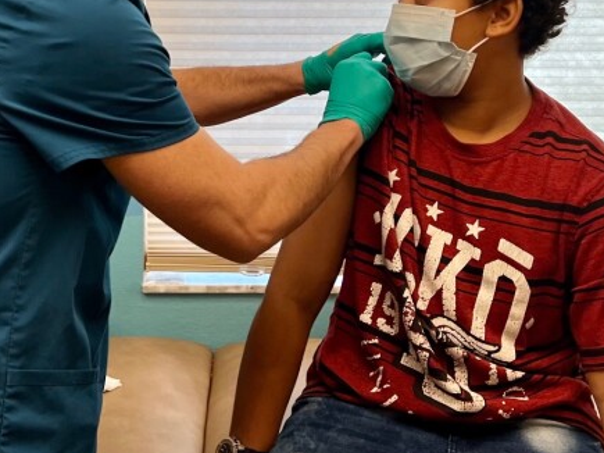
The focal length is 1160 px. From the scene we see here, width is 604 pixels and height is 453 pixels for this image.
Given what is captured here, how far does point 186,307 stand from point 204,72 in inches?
31.8

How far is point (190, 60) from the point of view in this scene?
101 inches

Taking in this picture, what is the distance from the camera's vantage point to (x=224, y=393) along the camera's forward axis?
89.7 inches

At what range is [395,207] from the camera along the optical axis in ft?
5.62

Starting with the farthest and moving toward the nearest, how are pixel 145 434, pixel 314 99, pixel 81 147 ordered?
pixel 314 99 → pixel 145 434 → pixel 81 147

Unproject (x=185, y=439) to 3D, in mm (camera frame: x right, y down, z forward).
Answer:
(-205, 375, 2043)

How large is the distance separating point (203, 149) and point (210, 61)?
1231 millimetres

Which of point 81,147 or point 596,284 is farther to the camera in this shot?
point 596,284

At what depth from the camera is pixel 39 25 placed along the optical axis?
50.0 inches

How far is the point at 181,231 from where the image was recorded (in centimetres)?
141

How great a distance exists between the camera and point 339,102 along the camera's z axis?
65.7 inches

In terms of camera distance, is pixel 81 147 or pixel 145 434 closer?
pixel 81 147

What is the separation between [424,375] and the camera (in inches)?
67.0

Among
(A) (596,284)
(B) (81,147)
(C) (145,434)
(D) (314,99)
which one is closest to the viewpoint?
(B) (81,147)

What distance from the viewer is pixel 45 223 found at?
1326 millimetres

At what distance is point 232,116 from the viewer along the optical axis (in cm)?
200

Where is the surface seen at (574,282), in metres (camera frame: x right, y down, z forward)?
(0.39, 0.08, 1.66)

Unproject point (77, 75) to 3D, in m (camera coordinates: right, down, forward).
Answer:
(-0.25, -0.17, 1.27)

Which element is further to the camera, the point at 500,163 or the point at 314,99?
the point at 314,99

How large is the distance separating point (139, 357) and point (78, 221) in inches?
43.6

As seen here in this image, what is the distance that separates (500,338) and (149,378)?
869 mm

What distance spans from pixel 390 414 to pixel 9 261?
0.67 m

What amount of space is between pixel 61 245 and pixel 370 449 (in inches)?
23.2
